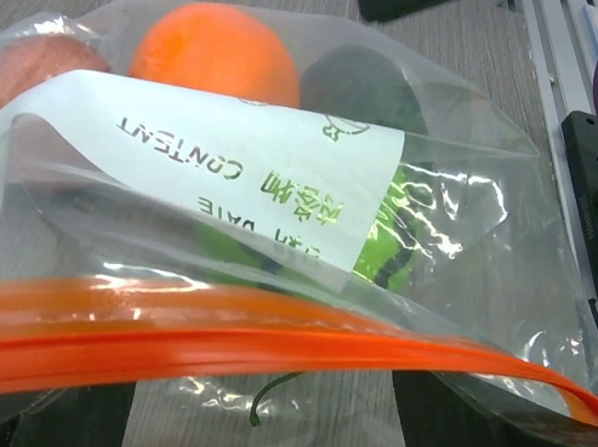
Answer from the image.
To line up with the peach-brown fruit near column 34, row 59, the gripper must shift left.
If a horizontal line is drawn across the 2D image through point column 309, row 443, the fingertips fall above it.
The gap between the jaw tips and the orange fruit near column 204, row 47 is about 128 mm.
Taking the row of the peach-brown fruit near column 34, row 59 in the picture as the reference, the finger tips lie below it.
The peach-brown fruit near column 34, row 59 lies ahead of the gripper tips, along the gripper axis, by 119 mm.
